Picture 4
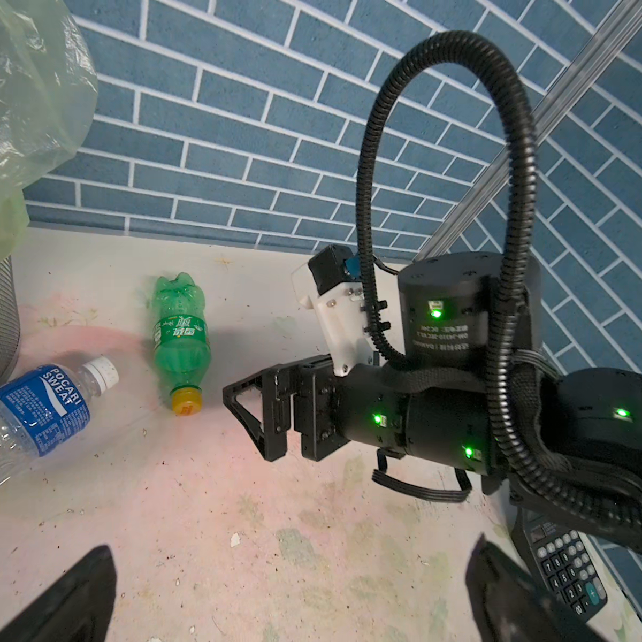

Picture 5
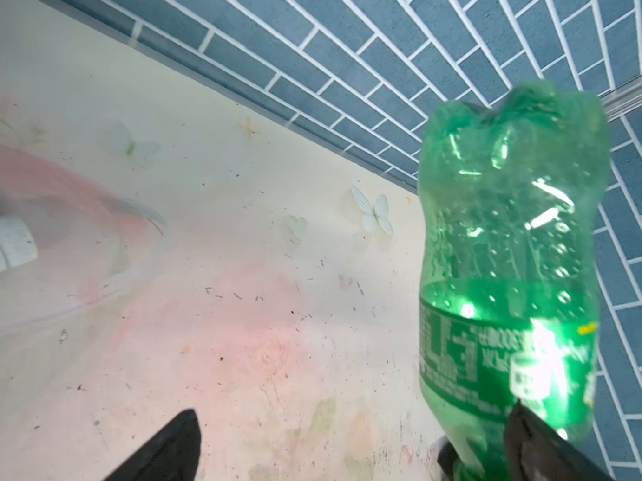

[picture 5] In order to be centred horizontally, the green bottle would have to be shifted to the left.
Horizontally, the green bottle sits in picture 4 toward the left.
